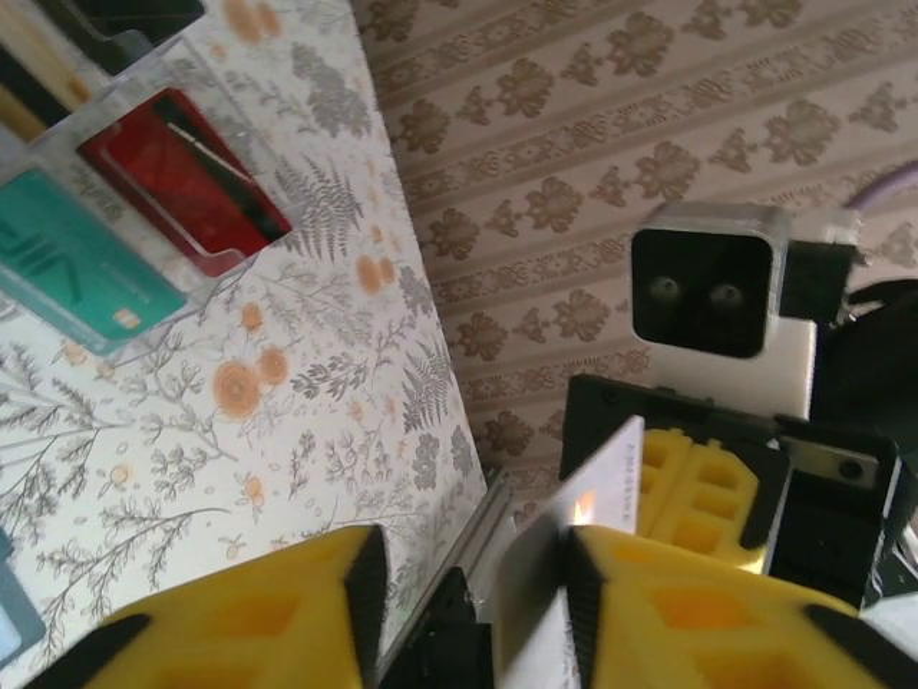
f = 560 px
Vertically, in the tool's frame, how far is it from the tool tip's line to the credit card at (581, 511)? up 0.006 m
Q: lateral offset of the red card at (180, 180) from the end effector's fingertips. left 0.140 m
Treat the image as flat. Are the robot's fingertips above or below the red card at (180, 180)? below
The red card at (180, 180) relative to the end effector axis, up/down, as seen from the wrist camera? up 0.027 m
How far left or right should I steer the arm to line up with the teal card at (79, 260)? left 0.177 m
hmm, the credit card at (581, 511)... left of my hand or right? right
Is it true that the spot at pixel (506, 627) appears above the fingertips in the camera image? no
